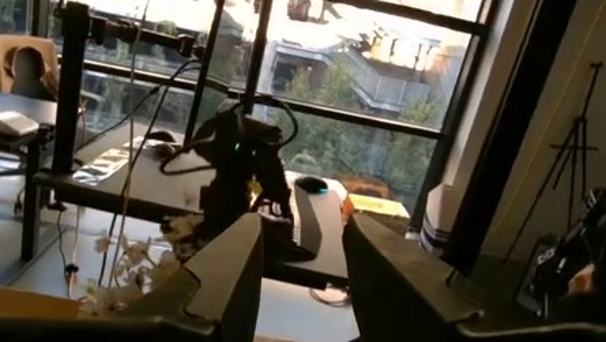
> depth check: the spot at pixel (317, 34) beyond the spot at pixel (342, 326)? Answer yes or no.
Yes.
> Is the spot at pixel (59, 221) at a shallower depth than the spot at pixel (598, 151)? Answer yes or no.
Yes.
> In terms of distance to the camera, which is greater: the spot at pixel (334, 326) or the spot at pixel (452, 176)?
The spot at pixel (452, 176).
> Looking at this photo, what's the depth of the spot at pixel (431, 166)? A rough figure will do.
13 feet.
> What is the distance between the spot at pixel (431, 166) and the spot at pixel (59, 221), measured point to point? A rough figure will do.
10 feet.
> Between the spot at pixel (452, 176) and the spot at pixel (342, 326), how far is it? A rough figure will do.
6 feet.
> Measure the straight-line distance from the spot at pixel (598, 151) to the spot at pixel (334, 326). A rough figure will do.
8 feet.
